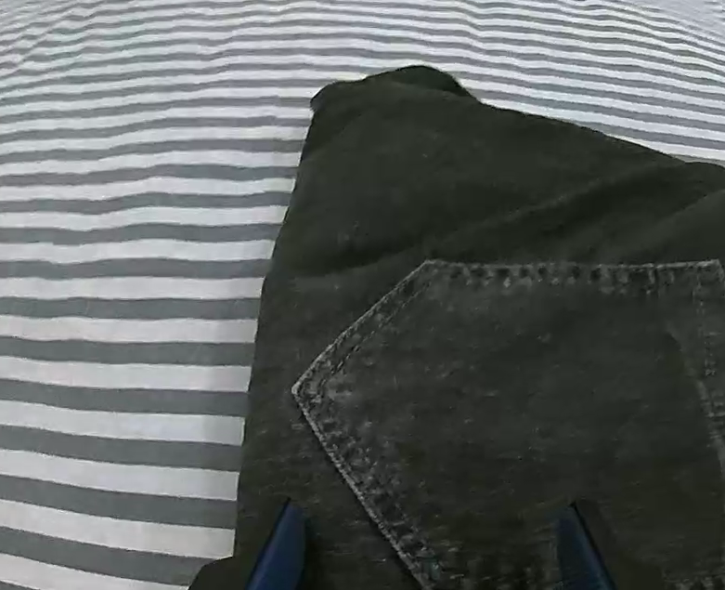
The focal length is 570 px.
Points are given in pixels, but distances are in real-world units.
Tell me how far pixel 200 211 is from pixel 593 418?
16.8cm

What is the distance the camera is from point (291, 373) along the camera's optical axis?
0.147 meters

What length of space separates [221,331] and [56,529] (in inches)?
3.44

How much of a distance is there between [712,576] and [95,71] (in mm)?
381

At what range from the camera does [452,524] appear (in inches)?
4.94

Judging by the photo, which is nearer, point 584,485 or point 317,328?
point 584,485

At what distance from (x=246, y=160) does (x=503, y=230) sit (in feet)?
0.417

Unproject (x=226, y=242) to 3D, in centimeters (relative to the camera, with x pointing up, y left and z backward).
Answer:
(2.1, 5.3, -21.8)

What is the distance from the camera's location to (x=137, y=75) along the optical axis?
0.972 ft

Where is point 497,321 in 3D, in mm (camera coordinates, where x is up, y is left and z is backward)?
(-7, -37, -154)

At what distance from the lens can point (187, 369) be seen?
0.185m

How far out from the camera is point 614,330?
0.511 feet

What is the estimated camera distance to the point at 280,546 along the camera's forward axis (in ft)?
0.332

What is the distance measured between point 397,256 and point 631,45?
0.296 metres

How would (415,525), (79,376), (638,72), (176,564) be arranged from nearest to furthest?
(415,525), (176,564), (79,376), (638,72)

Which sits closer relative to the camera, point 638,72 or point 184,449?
point 184,449

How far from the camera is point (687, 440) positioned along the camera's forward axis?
0.137 m

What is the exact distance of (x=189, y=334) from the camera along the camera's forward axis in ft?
0.634

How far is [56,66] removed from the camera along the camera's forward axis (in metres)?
0.314

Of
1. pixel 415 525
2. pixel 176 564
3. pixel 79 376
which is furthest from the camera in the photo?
pixel 79 376

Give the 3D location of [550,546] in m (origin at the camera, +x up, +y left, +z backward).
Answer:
(-0.060, -0.044, -0.123)

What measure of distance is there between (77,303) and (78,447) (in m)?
0.059

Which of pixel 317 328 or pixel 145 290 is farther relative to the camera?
pixel 145 290
